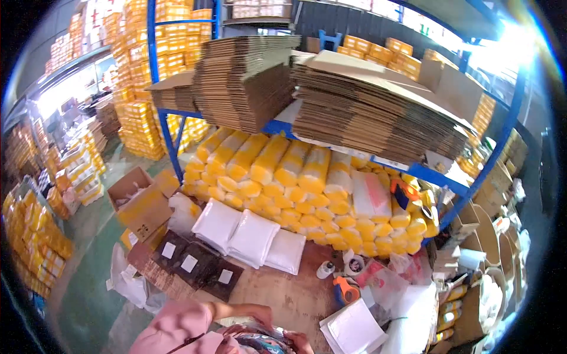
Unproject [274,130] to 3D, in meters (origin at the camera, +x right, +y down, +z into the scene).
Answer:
(-0.006, -0.141, 0.573)

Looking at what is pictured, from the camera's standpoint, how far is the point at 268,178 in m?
0.685

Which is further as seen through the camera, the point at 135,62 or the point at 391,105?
the point at 135,62

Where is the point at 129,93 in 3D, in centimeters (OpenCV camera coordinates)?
(-198.4, -108.9, 167.1)

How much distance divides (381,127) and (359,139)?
6.7cm

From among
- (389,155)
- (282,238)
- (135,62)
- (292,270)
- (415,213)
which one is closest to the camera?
(389,155)

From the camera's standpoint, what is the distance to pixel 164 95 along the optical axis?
59.4 centimetres

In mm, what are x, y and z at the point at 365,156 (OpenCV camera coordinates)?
(281, -56, 520)

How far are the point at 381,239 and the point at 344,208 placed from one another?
0.257m

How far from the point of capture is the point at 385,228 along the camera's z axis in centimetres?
64.5

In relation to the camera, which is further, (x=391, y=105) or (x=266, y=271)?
(x=266, y=271)

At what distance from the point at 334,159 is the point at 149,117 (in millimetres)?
2236

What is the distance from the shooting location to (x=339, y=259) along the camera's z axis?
80.5 cm

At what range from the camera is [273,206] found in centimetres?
79.7

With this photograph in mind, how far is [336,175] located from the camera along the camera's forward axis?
651mm

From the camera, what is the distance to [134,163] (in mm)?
2329

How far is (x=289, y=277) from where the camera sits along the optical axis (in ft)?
2.438

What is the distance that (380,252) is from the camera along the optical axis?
73.5 cm

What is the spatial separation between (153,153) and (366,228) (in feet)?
8.521

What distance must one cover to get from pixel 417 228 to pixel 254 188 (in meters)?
0.725

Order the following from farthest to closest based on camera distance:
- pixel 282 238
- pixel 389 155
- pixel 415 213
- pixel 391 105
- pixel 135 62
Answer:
pixel 135 62, pixel 282 238, pixel 415 213, pixel 389 155, pixel 391 105

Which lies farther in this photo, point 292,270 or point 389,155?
point 292,270

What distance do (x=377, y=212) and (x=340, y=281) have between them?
36.4 cm
